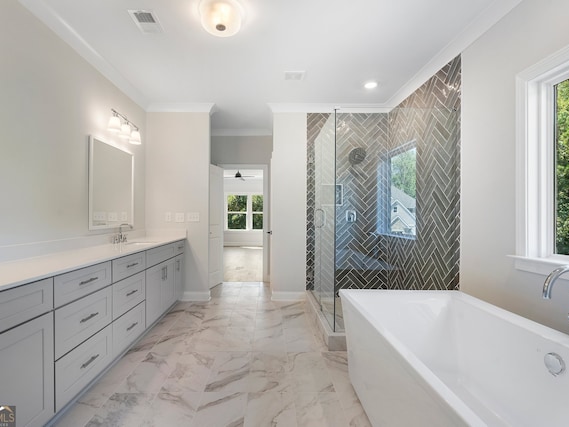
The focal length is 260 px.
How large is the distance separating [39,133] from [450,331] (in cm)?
316

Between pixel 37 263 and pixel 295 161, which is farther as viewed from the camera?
pixel 295 161

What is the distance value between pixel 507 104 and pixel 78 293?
301 cm

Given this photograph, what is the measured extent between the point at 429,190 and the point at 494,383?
1.73 meters

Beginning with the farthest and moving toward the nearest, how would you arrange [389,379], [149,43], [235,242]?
[235,242], [149,43], [389,379]

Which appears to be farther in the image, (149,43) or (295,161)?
(295,161)

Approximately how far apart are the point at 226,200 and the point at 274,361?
803 centimetres

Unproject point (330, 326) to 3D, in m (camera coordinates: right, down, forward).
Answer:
(0.42, 1.06, 2.47)

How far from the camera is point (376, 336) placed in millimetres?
1325

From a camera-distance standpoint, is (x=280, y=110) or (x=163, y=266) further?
(x=280, y=110)

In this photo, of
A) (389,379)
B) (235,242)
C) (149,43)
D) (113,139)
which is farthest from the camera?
(235,242)

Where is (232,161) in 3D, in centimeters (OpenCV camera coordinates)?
(-91, -90, 448)

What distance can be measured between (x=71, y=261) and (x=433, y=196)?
3.06m

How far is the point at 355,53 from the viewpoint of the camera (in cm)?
245

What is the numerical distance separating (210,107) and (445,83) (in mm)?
2669

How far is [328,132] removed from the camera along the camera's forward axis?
2993 mm

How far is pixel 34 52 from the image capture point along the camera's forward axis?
5.83ft

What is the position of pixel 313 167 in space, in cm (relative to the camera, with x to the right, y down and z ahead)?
(38, -62, 354)

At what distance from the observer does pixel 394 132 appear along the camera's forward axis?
3.30 meters

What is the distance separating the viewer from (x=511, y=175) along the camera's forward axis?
5.90 feet

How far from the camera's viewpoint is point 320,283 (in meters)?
3.22

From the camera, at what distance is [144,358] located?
208 cm

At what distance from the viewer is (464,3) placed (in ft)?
6.18
